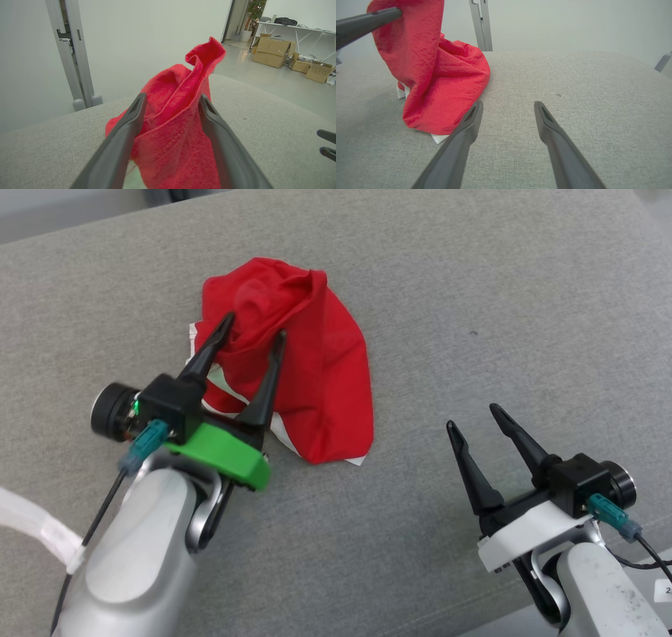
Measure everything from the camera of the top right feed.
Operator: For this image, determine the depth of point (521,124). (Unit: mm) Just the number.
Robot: 181
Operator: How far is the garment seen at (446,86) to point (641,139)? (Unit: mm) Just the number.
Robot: 279
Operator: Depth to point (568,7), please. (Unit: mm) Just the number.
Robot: 541
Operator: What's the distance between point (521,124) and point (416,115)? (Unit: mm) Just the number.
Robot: 146
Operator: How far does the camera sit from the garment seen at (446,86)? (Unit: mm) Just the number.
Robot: 209
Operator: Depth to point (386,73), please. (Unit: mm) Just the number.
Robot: 315
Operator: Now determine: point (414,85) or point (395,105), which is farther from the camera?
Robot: point (395,105)
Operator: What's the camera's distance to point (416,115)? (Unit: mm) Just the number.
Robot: 180
